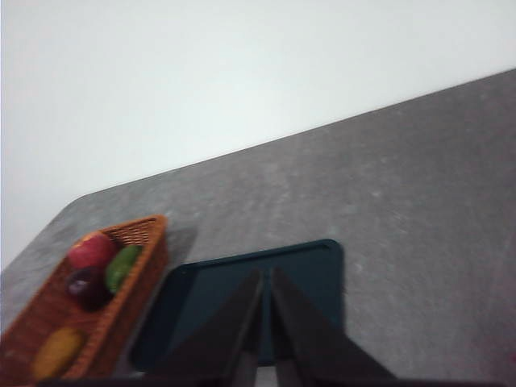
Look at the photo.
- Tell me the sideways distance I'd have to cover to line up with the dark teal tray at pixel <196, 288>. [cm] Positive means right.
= -9.5
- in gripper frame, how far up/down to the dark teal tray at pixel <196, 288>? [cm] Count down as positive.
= 23.4
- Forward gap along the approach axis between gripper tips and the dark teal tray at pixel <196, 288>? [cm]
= 31.8
